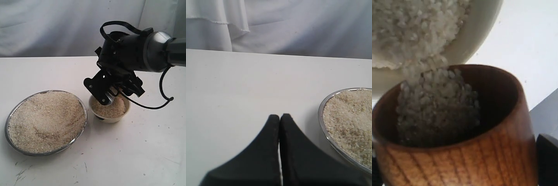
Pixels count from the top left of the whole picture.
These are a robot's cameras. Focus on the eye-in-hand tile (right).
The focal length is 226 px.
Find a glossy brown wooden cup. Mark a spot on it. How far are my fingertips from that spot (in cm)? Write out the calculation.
Where the fingertips would meet: pixel (460, 164), depth ≈ 12.0 cm
Glossy brown wooden cup: pixel (463, 170), depth ≈ 7.5 cm
Forward = object depth − fingertip depth = 7.5 − 12.0 = -4.5 cm
Right of the fingertips ≈ 0.0 cm
Down from the fingertips ≈ -1.1 cm
Distance = √(forward² + right² + down²) = √((-4.5)² + 0.0² + (-1.1)²) = 4.6 cm
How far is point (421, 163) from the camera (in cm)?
7.4
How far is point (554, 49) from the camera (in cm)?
28.7
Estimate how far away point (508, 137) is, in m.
0.080
